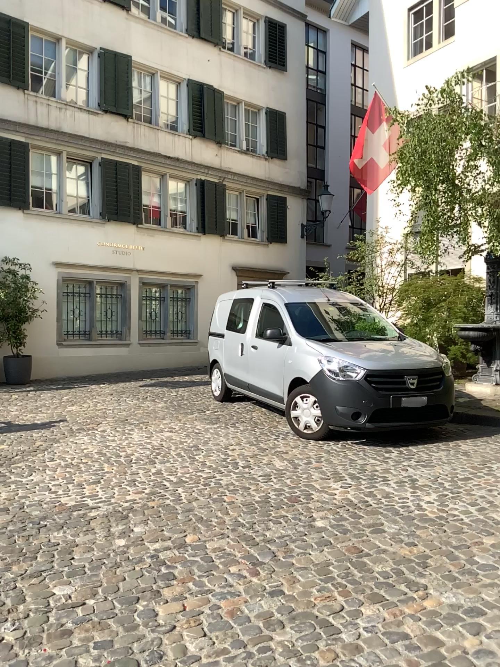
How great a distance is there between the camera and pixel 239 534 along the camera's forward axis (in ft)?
11.3

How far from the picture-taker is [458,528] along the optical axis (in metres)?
3.41

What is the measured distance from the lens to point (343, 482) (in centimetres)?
440

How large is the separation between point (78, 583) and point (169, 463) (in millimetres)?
2090

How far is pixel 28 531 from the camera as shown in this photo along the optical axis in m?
3.57

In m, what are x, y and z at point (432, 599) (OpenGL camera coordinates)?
(0.87, -1.28, -2.64)

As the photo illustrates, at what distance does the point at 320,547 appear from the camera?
127 inches

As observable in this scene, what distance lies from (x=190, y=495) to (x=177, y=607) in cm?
154

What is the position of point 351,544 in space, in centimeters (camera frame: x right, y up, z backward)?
(59, -125, -325)

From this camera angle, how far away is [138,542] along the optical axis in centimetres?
339

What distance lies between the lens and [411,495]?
4.04 metres

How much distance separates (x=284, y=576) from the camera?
114 inches

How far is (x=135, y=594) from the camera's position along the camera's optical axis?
2781mm

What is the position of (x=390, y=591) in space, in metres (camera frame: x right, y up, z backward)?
(0.69, -1.28, -2.72)
